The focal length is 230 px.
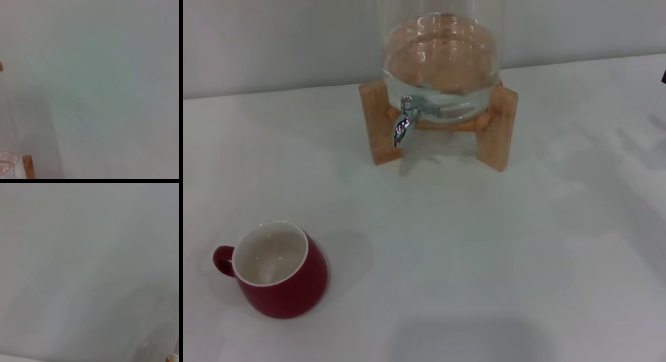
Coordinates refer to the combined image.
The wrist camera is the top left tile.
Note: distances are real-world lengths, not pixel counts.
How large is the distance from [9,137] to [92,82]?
0.195 meters

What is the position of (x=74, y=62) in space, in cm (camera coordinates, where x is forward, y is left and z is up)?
(41.4, 2.8, 5.0)

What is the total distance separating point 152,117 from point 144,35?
0.471 feet

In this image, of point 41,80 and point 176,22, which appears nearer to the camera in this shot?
point 176,22

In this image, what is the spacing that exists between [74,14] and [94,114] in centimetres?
18.3

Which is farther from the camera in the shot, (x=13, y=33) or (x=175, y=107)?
(x=13, y=33)

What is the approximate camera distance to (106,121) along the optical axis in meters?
0.411

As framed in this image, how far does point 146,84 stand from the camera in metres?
0.395

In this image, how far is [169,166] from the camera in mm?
397

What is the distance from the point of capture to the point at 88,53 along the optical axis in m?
0.409

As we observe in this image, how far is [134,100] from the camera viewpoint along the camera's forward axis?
400 mm

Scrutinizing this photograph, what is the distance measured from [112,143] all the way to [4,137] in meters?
0.209

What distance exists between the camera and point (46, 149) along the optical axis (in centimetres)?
43.7

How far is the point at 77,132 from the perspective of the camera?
1.387 ft

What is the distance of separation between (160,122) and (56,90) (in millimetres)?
196

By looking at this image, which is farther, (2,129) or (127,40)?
(2,129)

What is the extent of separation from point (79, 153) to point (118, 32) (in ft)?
0.758

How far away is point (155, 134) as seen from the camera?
39.8 centimetres

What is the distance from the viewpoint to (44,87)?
42.8 centimetres

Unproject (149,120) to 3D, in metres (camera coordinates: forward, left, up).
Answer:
(0.398, -0.106, -0.054)

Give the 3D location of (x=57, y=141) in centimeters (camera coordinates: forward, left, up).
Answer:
(43.2, 6.2, -9.9)
